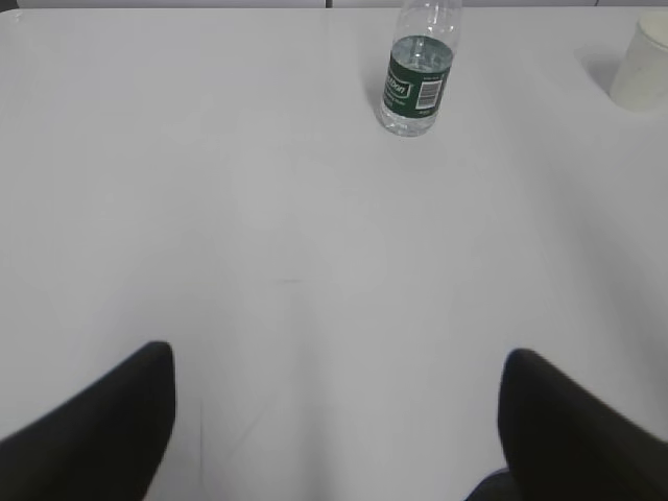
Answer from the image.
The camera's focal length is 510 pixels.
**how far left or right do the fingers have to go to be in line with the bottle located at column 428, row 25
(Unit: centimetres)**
7.5 cm to the right.

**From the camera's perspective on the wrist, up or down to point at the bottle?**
Up.

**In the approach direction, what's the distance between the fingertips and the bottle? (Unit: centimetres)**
36.6 cm.

